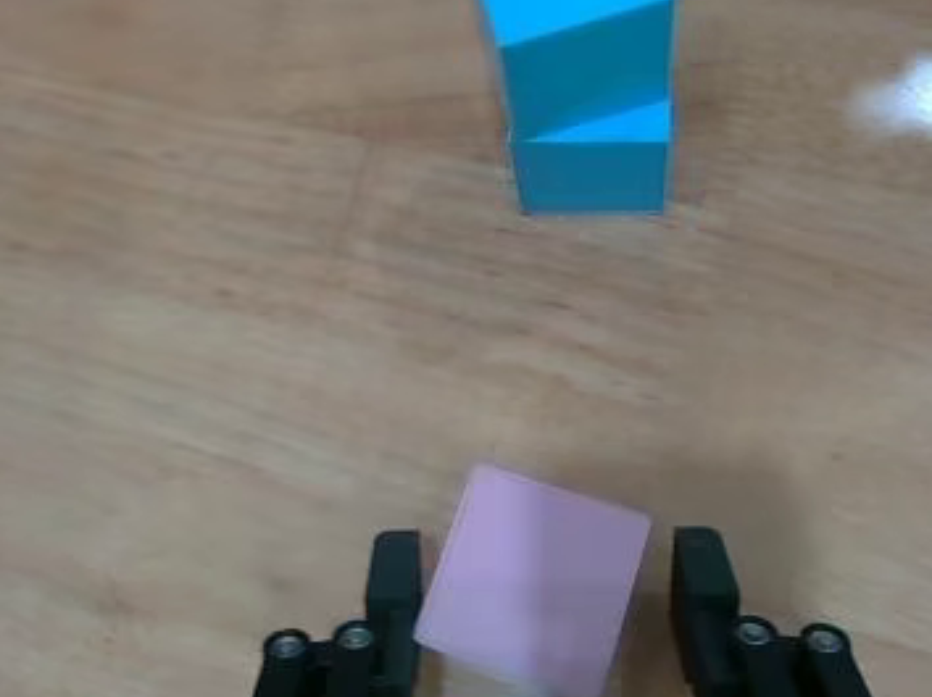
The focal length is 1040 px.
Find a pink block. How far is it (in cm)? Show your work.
Location: (533, 587)
Edge pixels: (504, 676), (565, 494)
Size in the image = sqrt((565 - 504)^2 + (676 - 494)^2) = 192 px
Actual size ≈ 2.9 cm
Distance = focal length * actual size / size in the image = 1040 * 2.9 / 192 = 15.7 cm
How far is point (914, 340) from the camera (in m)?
0.201
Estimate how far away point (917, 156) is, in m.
0.215
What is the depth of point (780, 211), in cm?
21.4
